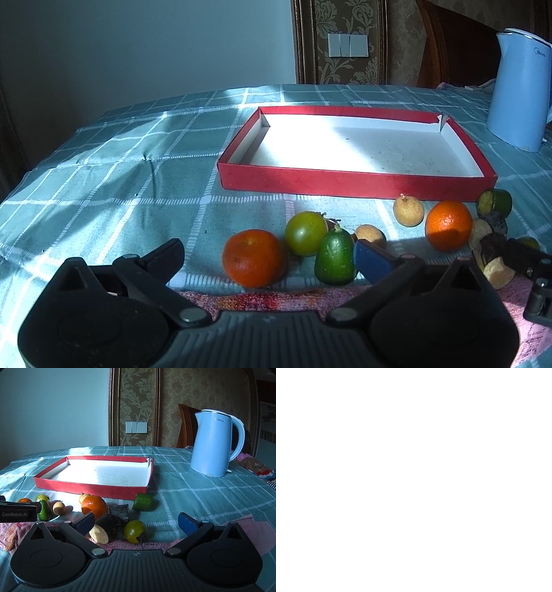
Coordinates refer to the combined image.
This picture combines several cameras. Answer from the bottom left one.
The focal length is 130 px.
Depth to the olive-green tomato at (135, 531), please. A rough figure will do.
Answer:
Roughly 0.16 m
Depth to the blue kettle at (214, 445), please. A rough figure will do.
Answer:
Roughly 0.36 m
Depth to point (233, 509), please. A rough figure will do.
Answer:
Roughly 0.24 m
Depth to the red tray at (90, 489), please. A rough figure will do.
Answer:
Roughly 0.26 m
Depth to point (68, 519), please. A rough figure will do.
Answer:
Roughly 0.20 m
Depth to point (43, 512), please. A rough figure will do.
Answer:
Roughly 0.18 m
